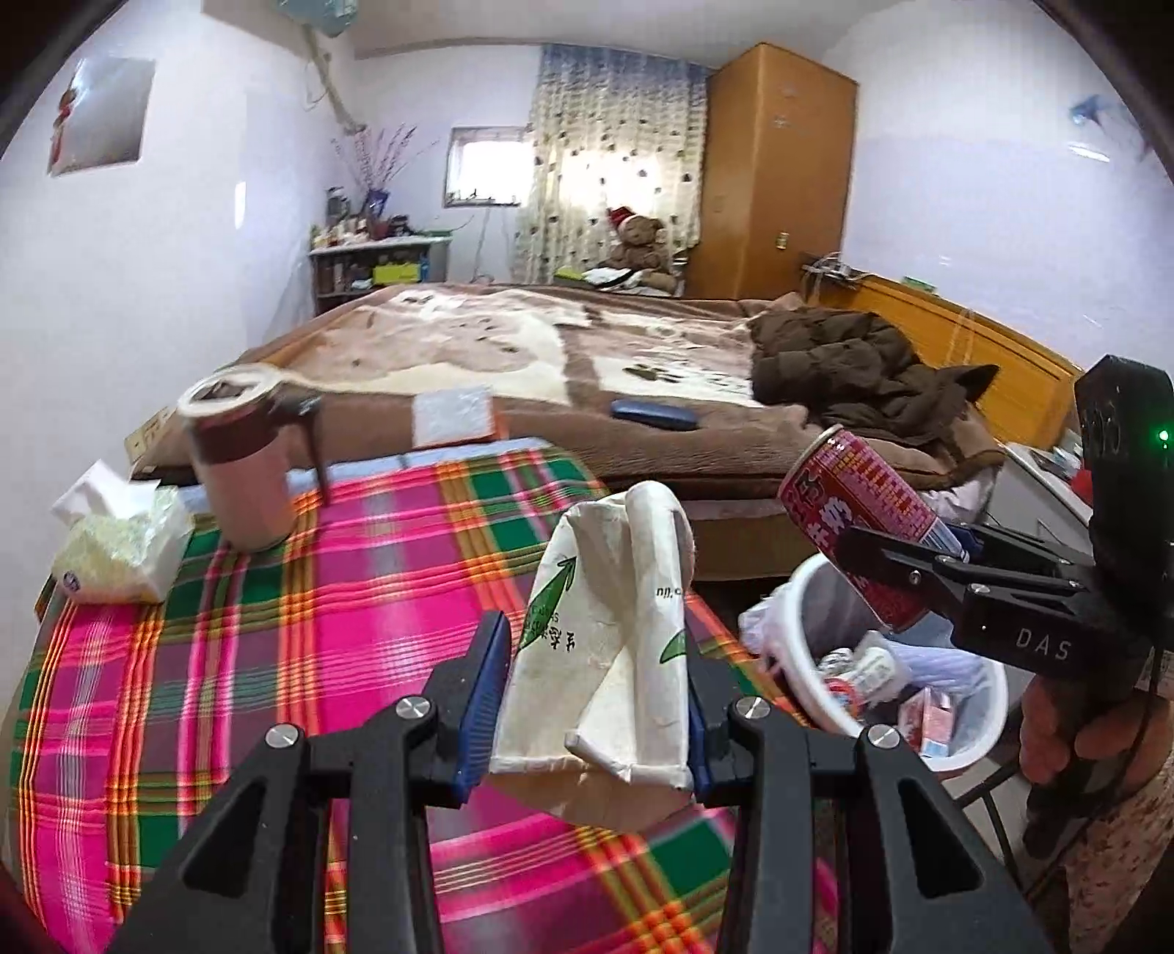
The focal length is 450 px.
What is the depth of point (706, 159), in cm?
190.8
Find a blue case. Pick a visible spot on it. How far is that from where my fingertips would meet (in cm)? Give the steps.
Where the fingertips would meet: at (579, 627), depth ≈ 13.1 cm
Blue case: at (654, 414), depth ≈ 73.0 cm
Ahead = object depth − fingertip depth = 73.0 − 13.1 = 59.9 cm
Right of the fingertips ≈ 12.3 cm
Down from the fingertips ≈ -19.1 cm
Straight-line distance = √(ahead² + right² + down²) = √(59.9² + 12.3² + (-19.1)²) = 64.1 cm
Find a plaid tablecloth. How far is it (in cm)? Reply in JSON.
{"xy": [293, 646], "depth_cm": 24.2}
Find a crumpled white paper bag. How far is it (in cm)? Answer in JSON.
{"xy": [616, 638], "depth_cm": 10.0}
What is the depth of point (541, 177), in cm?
201.6
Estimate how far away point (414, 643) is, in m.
0.26
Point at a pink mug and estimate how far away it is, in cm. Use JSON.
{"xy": [239, 470], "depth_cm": 25.9}
